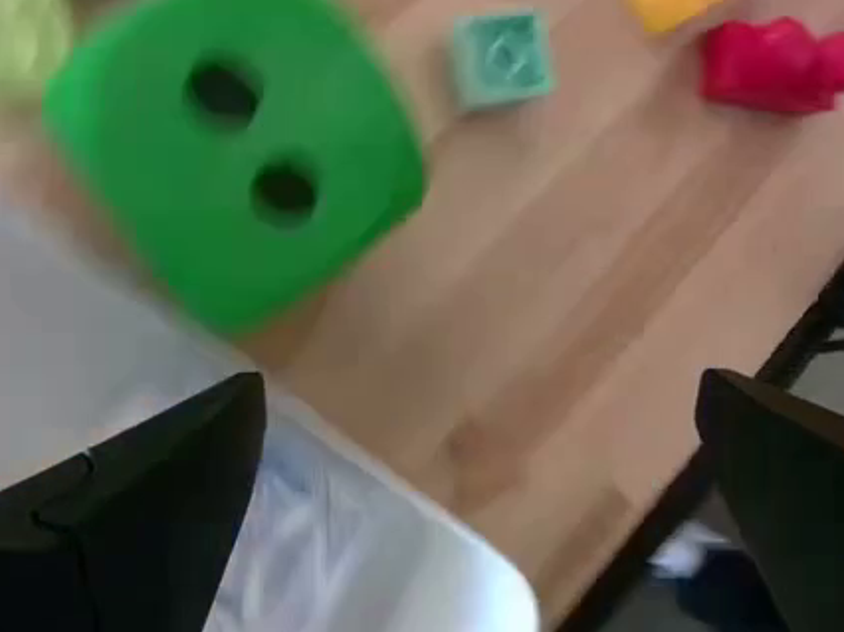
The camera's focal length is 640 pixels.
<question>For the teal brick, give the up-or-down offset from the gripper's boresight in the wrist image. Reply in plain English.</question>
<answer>Go 53 millimetres up.</answer>
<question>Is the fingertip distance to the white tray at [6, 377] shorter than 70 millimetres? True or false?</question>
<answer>false</answer>
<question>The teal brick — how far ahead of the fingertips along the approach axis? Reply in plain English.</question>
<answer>About 157 millimetres along the axis.</answer>
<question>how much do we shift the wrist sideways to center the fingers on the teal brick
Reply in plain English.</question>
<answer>It comes to 15 millimetres to the right.</answer>
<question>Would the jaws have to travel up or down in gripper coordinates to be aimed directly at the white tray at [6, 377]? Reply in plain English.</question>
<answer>Shift down.</answer>
